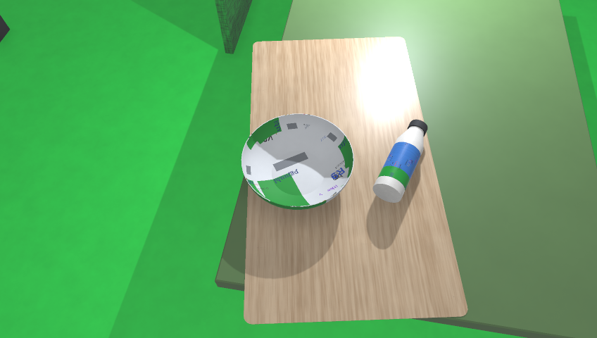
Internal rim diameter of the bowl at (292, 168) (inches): 6.6
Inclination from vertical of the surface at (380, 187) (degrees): 1
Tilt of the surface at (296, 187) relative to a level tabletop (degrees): 0
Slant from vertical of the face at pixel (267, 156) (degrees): 62
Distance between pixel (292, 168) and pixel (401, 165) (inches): 6.7
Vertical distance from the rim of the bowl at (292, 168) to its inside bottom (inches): 1.7
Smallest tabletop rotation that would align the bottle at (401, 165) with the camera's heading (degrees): 29
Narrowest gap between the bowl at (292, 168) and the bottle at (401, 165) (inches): 1.5
